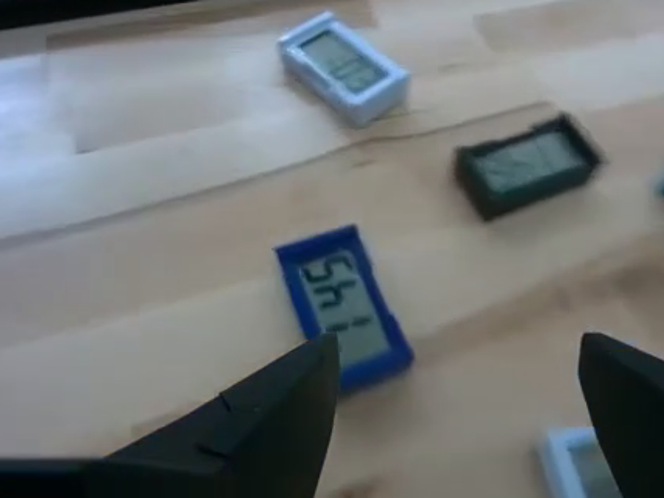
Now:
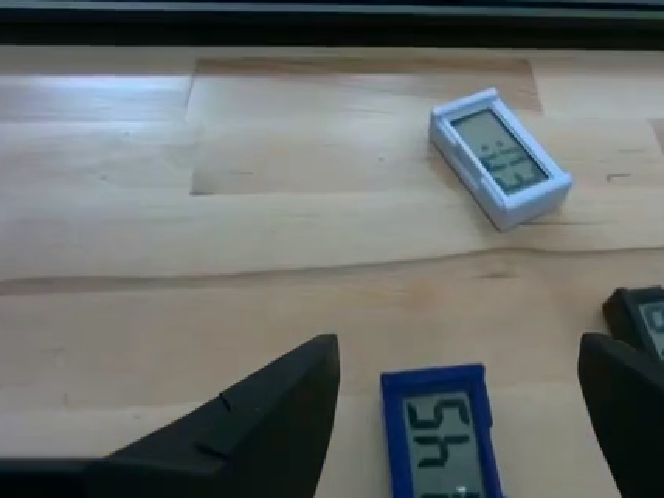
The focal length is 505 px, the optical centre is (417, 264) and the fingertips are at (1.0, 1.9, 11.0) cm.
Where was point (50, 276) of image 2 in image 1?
out of view
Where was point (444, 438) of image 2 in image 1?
[337, 285]
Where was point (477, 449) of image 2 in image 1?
[364, 286]
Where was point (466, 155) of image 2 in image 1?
[313, 71]
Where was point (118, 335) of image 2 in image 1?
[39, 279]
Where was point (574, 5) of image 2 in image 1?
out of view
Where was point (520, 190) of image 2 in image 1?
[366, 89]
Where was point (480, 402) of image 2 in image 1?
[359, 252]
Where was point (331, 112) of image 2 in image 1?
[188, 60]
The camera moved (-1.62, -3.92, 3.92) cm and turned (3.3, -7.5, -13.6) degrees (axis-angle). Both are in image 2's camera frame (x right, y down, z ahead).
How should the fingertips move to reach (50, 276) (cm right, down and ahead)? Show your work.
In image 1: out of view, so can't triangulate
Depth ~ 18.4 cm
Right of the camera = (x - centre x) * depth / focal length = (50 - 417) * 18.4 / 505 = -13.4 cm
Down from the camera = (y - centre y) * depth / focal length = (276 - 264) * 18.4 / 505 = 0.4 cm
Offset = (right, down, depth) - fingertips = (-13.4, 0.4, 18.4) - (1.0, 1.9, 11.0) = (-14.4, -1.5, 7.4) cm
Would the fingertips close on that exact spot? no
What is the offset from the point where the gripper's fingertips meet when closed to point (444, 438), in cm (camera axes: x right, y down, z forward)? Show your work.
In image 1: (337, 285)
Lens distortion: small
Corrected for the turn = (337, 285) rotated by (-3.3, 7.5, 13.6) degrees = (397, 302)
Parallax in y = 302 - 438 = -136 px
Pixels from centre = 302 - 264 = 38 px
Depth = (focal length * move down - pixels from centre * move ahead) / parallax = (505 * (-3.92) - 38 * 3.92) / (-136) = (-1979.6 - 148.96) / (-136) = -2128.56 / (-136) = 15.7 cm
Right of the camera = (x - centre x) * depth / focal length = (444 - 417) * 15.7 / 505 = 0.8 cm
Down from the camera = (y - centre y) * depth / focal length = (438 - 264) * 15.7 / 505 = 5.4 cm
Offset = (right, down, depth) - fingertips = (0.8, 5.4, 15.7) - (1.0, 1.9, 11.0) = (-0.2, 3.5, 4.7) cm
Would the fingertips close on that exact spot? no
